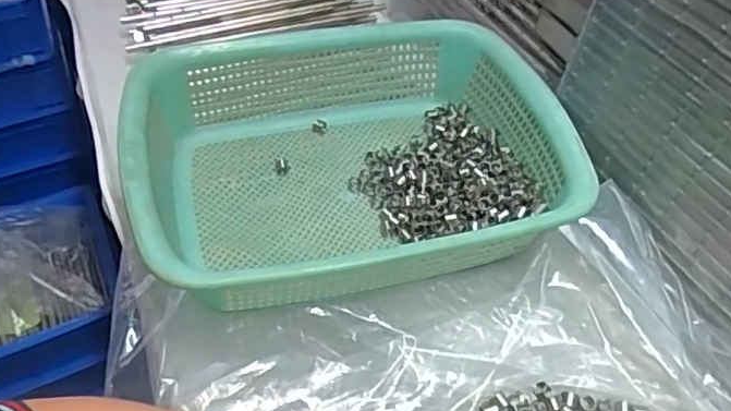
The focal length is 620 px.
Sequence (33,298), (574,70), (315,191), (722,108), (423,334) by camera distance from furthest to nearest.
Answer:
(33,298) > (315,191) > (574,70) > (423,334) > (722,108)

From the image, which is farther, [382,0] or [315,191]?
[382,0]

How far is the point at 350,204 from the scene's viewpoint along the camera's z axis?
0.479 meters

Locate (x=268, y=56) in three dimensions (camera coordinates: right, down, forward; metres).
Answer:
(-0.077, -0.117, 0.490)

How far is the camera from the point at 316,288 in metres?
0.405

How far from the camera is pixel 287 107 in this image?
51.3cm

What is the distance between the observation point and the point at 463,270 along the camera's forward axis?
1.429ft

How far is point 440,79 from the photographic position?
53.8 cm

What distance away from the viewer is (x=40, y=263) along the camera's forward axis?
3.146 feet

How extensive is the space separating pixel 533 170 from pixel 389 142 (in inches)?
4.75

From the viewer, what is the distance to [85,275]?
984 millimetres

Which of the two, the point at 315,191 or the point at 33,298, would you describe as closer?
the point at 315,191

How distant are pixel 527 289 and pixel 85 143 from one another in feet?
3.282

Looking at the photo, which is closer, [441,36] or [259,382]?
[259,382]

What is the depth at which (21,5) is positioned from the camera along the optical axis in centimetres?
98.1

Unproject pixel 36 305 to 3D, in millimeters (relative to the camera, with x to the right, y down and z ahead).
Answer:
(-496, 151, 920)

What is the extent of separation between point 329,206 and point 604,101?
209mm

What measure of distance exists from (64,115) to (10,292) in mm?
351

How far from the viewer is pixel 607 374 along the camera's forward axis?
38.4 centimetres

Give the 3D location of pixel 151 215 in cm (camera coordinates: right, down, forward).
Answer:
(-12.7, 0.6, 36.6)

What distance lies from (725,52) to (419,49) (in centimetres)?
24.2

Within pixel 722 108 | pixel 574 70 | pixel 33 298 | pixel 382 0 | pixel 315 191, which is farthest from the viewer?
pixel 33 298

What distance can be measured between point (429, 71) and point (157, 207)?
0.878 feet
